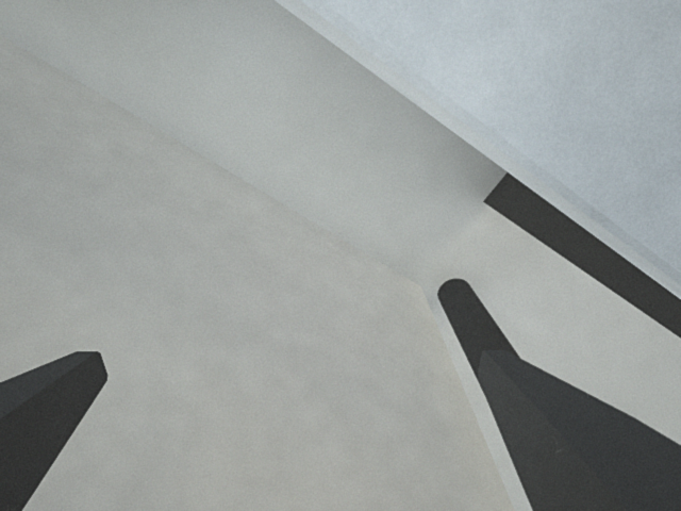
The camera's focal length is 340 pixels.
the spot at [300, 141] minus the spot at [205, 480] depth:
20.1in.
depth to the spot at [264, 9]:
25.7in.
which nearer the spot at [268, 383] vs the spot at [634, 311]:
The spot at [268, 383].
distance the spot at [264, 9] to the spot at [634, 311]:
46.1in.
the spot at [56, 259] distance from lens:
12.7in.
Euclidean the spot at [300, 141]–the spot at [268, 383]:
22.1in.
